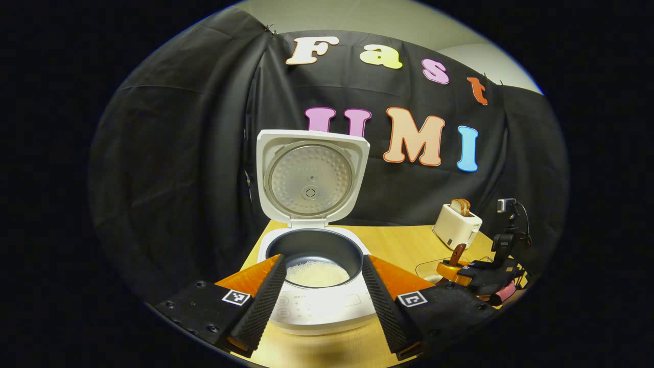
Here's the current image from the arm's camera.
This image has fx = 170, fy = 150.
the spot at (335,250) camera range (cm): 37.2
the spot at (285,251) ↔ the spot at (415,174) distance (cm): 69.9
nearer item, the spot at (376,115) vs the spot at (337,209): spot at (337,209)
